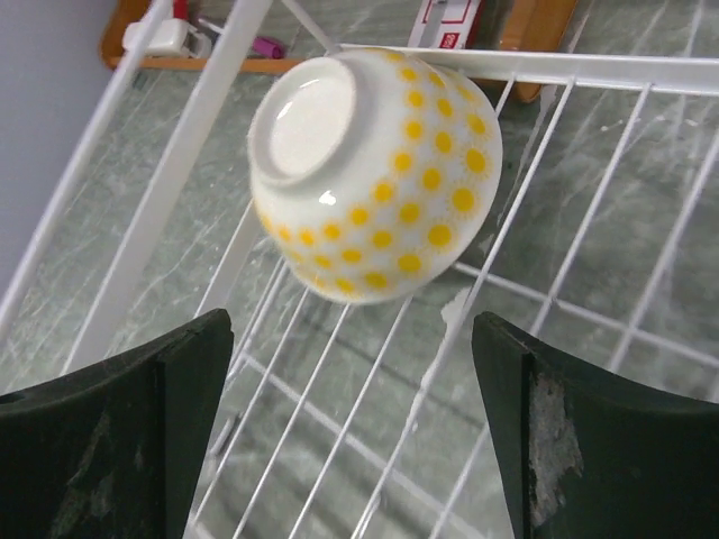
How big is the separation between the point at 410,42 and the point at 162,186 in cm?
16.1

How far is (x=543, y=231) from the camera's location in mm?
208

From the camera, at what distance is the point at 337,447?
238 millimetres

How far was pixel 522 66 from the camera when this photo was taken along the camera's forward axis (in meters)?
0.180

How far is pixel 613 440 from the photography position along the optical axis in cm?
6.4

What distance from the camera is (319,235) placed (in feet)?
0.553

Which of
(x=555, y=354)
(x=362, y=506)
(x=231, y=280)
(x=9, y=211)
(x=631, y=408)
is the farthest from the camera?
(x=9, y=211)

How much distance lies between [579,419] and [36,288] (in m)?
0.598

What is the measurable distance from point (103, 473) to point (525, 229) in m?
0.191

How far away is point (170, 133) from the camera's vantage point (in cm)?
42.7

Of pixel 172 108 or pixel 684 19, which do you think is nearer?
pixel 684 19

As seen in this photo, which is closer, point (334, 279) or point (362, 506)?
point (334, 279)

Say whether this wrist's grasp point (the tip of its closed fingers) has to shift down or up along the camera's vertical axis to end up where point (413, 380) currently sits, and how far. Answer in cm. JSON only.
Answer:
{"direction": "down", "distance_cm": 4.1}

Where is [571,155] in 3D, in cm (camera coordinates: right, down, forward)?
(9.7, -5.3, 21.0)

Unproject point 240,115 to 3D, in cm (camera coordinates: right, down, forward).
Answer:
(-10.7, -12.7, 37.0)

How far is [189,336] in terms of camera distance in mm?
117

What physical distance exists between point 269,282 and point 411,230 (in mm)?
161

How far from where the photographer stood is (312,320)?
0.270m

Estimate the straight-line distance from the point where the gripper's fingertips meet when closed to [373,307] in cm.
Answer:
10.0

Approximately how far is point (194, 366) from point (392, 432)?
0.133 metres

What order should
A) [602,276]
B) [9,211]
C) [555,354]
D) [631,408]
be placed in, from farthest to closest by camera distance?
1. [9,211]
2. [602,276]
3. [555,354]
4. [631,408]

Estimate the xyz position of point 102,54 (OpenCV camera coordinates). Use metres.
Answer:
(-0.294, -0.235, 0.483)

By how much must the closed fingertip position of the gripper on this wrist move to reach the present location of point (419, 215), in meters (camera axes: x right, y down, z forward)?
(0.022, -0.036, 0.013)

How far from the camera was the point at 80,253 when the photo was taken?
1.525 ft

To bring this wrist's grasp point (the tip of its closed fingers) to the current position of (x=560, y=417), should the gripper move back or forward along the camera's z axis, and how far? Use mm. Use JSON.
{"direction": "back", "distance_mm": 67}

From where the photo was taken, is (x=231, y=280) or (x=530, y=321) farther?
(x=231, y=280)

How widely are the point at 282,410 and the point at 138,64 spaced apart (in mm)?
195
